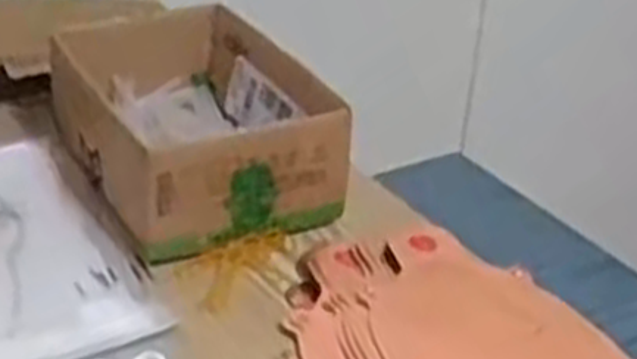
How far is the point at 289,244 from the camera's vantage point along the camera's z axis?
2.198ft

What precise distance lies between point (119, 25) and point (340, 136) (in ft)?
0.63

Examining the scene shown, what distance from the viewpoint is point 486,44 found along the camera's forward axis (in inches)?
45.30

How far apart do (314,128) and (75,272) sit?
0.504 ft

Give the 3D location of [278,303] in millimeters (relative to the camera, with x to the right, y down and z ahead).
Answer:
(-21, 65, 613)

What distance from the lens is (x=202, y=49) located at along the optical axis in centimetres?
79.9

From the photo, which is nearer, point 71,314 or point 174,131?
point 71,314

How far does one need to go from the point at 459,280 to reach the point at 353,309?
61 mm

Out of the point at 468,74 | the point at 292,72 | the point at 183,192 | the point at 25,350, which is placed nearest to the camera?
the point at 25,350

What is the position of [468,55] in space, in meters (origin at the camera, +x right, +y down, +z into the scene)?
(0.145, -0.121, 1.174)

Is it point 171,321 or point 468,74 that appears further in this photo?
point 468,74

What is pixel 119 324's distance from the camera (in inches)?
22.87

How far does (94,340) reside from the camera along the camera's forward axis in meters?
0.57

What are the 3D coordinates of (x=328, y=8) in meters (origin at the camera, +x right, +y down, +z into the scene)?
(0.010, -0.181, 1.254)

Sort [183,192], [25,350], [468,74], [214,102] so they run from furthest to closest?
1. [468,74]
2. [214,102]
3. [183,192]
4. [25,350]

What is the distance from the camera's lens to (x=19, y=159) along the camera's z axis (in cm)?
71.2

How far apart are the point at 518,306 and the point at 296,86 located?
191 mm

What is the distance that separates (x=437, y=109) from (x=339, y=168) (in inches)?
22.81

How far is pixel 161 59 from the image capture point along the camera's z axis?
786mm

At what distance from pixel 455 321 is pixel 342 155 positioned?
0.12 m

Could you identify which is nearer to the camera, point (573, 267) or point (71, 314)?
point (71, 314)

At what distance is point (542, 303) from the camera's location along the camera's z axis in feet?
2.02

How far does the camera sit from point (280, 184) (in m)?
0.66
